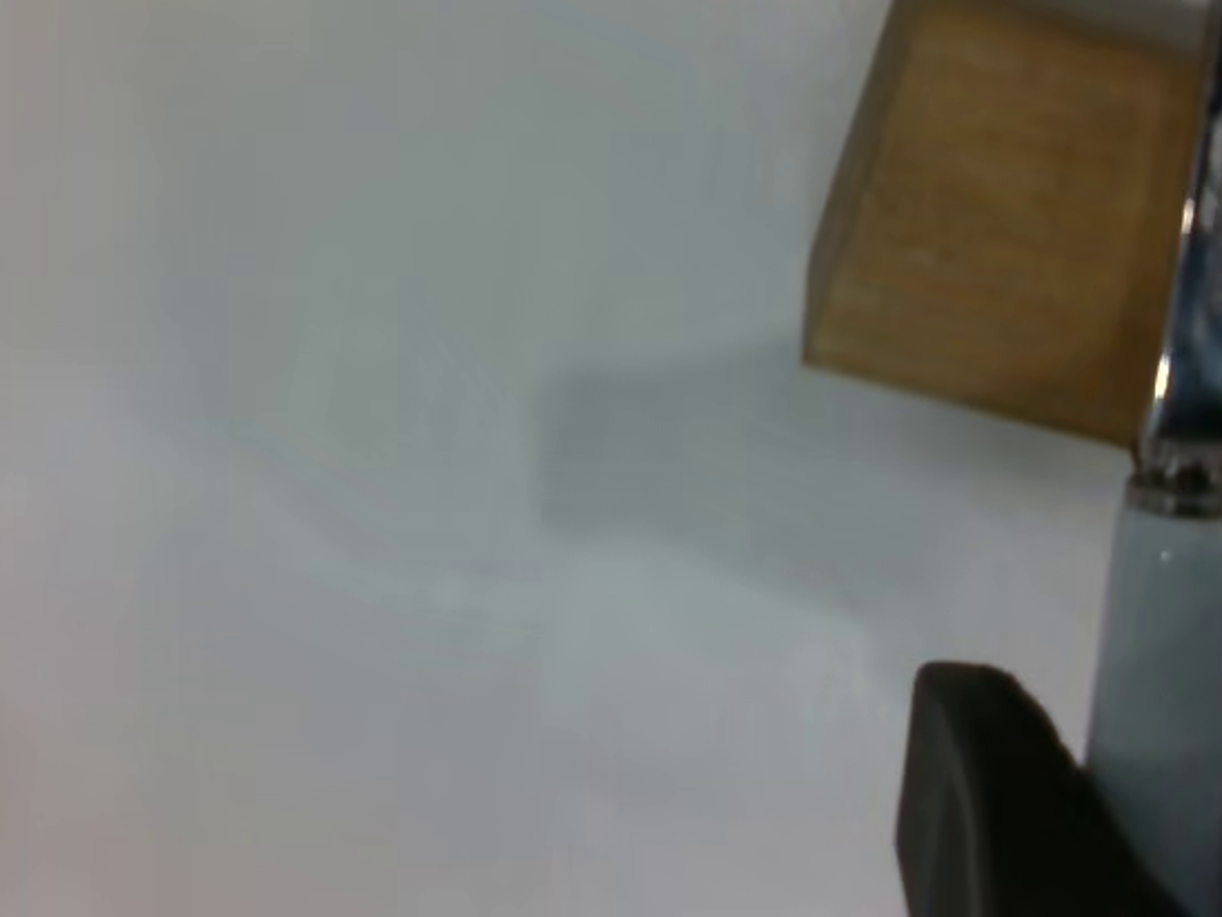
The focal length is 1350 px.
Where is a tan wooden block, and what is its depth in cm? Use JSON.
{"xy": [993, 265], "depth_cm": 12.4}
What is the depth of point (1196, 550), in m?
0.10
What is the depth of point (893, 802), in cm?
18.7
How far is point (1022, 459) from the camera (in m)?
0.16
